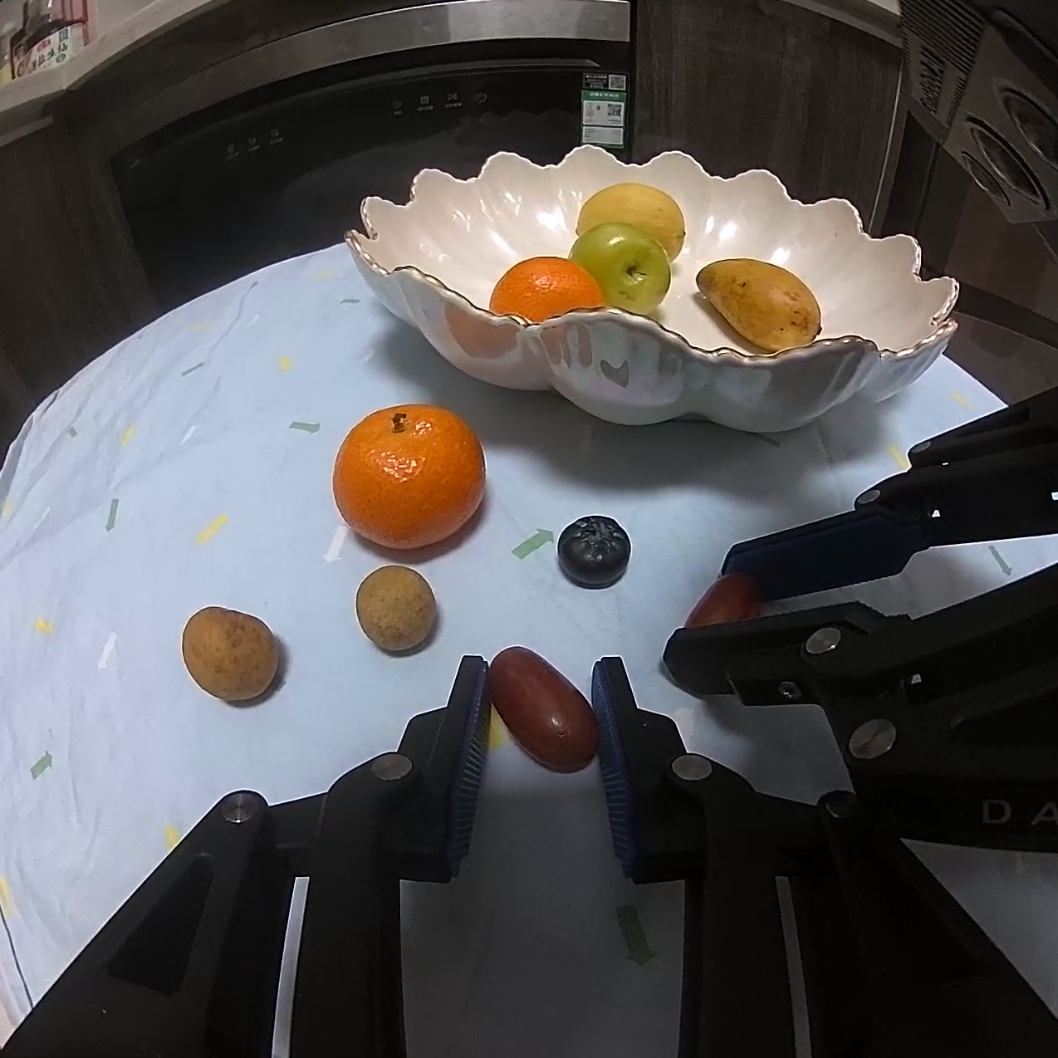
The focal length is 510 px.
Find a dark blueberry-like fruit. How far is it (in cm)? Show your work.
Location: (595, 552)
Edges: (557, 552), (630, 552)
Size in the image = 630 - 557 = 73 px
True size ≈ 2.1 cm
Depth = focal length × true size / size in the image = 510 × 2.1 / 73 = 14.7 cm
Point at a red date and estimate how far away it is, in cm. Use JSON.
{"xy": [545, 710], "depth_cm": 10.8}
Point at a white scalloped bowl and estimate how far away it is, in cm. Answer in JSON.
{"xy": [630, 378], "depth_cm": 12.9}
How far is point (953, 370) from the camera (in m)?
0.220
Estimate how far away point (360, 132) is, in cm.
36.4
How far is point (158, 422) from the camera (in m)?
0.202
